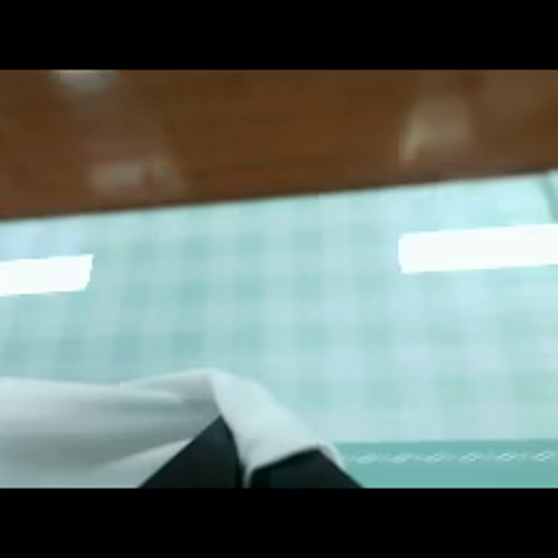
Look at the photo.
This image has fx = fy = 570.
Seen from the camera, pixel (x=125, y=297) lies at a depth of 79.5 centimeters.
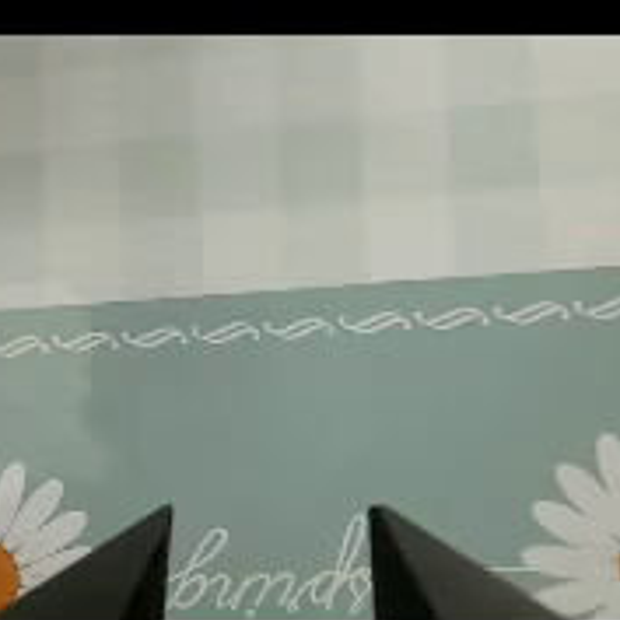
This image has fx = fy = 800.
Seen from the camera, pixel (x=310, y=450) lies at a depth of 37.3 centimeters.
